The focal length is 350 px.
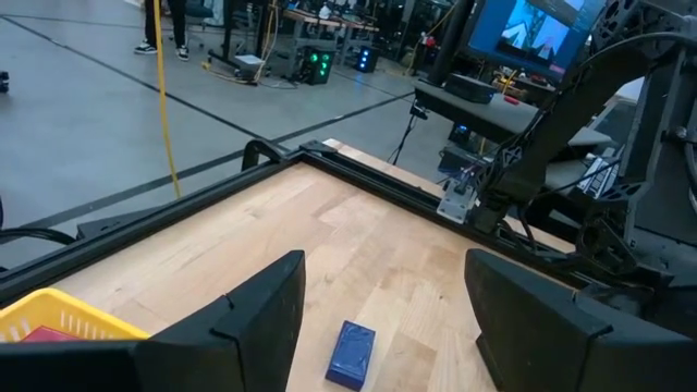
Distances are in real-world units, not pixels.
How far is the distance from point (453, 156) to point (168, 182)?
245.4 centimetres

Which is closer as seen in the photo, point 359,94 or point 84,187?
point 84,187

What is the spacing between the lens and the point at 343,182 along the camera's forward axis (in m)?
0.667

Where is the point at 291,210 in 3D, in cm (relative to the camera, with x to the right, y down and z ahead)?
(-9.1, 1.6, 53.7)

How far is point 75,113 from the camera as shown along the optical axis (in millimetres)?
2291

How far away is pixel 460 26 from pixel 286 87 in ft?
11.558

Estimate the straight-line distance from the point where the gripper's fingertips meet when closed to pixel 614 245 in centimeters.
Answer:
25.7

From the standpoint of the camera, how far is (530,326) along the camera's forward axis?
7.3cm

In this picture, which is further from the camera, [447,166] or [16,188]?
[447,166]

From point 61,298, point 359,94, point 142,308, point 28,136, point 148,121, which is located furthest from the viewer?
point 359,94

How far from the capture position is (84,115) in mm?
2295

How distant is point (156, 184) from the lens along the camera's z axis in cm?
189.8

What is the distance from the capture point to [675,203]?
278 mm

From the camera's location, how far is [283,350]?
0.083m

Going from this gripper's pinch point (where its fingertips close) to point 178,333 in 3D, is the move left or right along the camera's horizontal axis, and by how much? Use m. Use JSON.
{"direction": "left", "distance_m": 0.040}

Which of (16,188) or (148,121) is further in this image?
(148,121)

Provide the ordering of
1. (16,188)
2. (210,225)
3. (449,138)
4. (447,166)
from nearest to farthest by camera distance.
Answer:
(210,225)
(16,188)
(447,166)
(449,138)

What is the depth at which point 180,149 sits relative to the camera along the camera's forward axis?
2284mm

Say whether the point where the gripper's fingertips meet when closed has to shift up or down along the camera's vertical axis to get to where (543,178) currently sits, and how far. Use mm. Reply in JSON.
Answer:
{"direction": "up", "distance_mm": 52}

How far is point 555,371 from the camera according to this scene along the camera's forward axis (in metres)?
0.066

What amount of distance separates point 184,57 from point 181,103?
60.18 inches

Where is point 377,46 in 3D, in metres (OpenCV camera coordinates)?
(0.432, -2.560, 5.862)

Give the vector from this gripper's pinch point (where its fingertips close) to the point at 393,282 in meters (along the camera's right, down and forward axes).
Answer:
(0.045, 0.089, 0.350)

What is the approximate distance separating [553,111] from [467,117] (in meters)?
0.523

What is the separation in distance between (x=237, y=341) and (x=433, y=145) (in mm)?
3951

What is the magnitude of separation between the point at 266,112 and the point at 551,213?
2.924 m

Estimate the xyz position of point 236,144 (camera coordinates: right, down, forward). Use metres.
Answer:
(-0.837, -0.406, 2.577)
